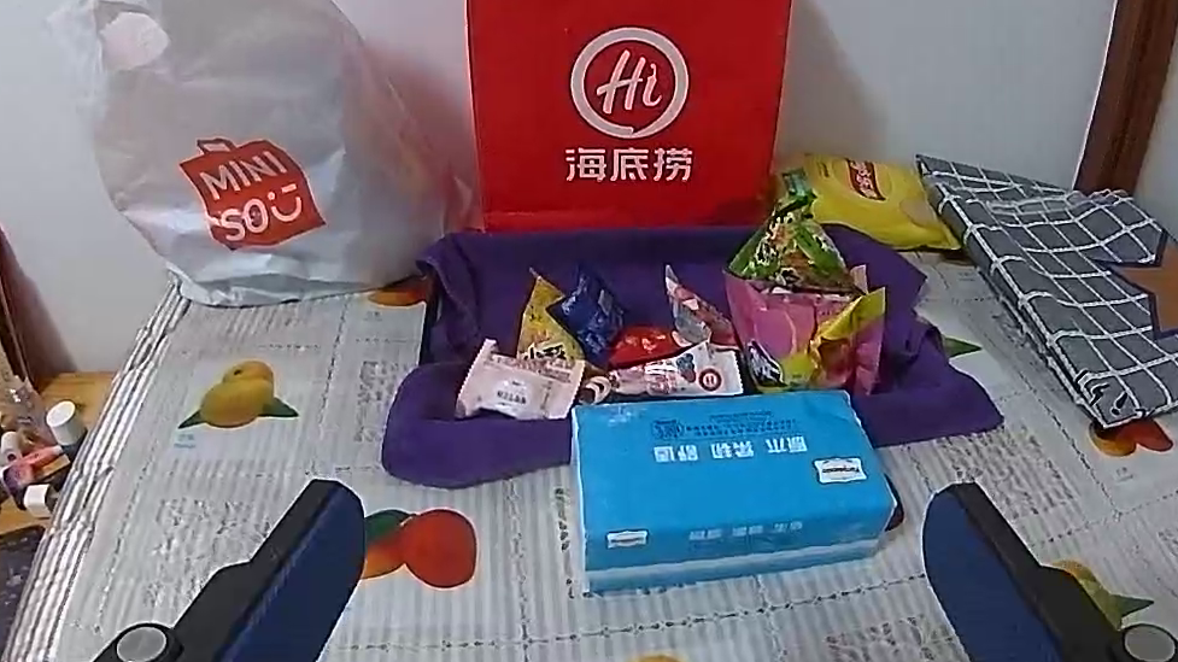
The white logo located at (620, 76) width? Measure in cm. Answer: Around 8.4 centimeters
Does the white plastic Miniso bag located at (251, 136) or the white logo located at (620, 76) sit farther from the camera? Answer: The white logo
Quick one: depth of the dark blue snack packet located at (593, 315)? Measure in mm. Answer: Around 452 millimeters
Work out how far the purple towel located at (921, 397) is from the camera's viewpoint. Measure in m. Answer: Around 0.435 meters
